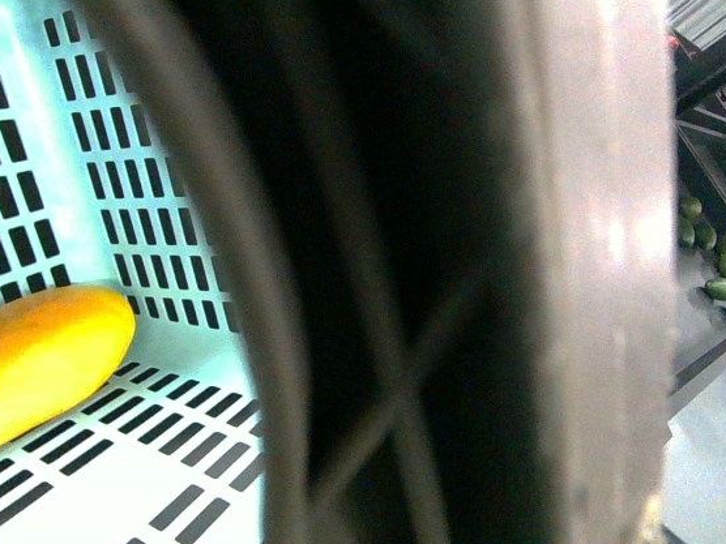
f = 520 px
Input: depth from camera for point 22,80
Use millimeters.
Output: 276
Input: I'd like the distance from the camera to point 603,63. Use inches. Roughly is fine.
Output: 3
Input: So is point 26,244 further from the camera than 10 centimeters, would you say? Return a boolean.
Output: true
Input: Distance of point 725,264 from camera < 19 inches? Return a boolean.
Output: false
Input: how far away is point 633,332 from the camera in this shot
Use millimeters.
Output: 86
